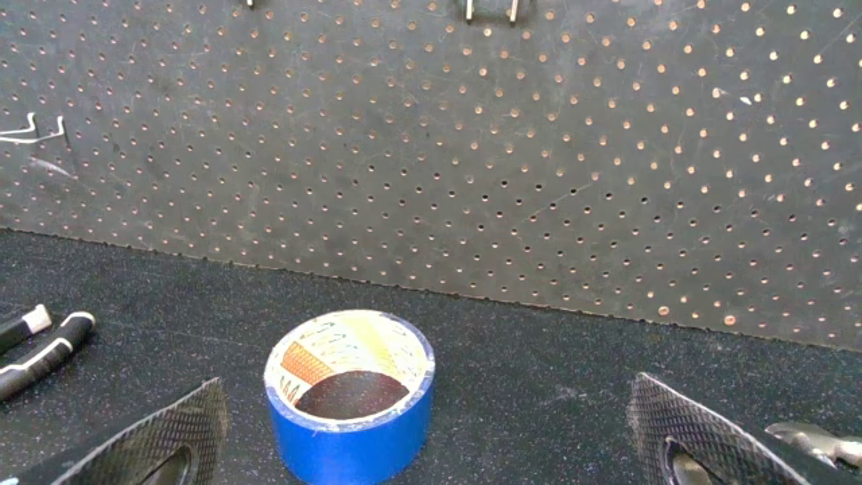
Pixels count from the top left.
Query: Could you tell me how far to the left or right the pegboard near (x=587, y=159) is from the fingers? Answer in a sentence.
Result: I need to move sideways to line up with the pegboard, and the move is 4.2in to the right.
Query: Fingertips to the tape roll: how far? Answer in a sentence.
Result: The Euclidean distance from the gripper fingertips to the tape roll is 8.1in.
